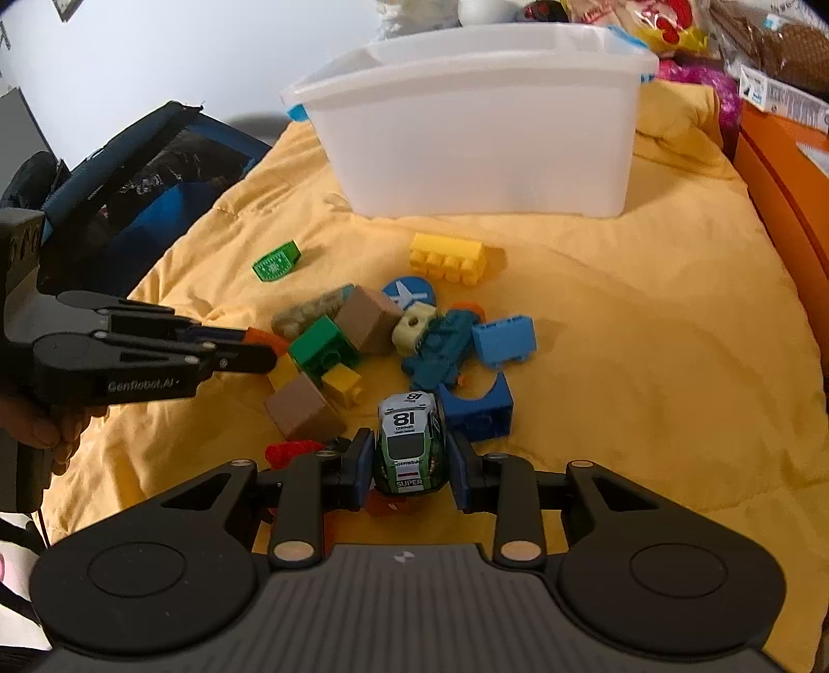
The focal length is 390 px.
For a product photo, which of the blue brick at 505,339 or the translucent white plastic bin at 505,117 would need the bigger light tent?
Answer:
the translucent white plastic bin
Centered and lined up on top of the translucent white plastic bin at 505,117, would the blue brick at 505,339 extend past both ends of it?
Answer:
no
